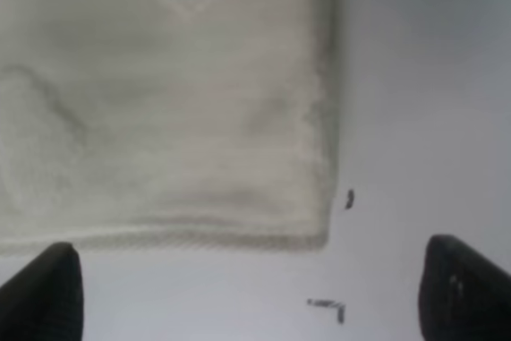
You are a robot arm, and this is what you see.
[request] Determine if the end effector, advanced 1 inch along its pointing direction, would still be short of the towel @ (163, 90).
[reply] yep
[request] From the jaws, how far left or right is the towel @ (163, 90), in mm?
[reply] 21 millimetres left
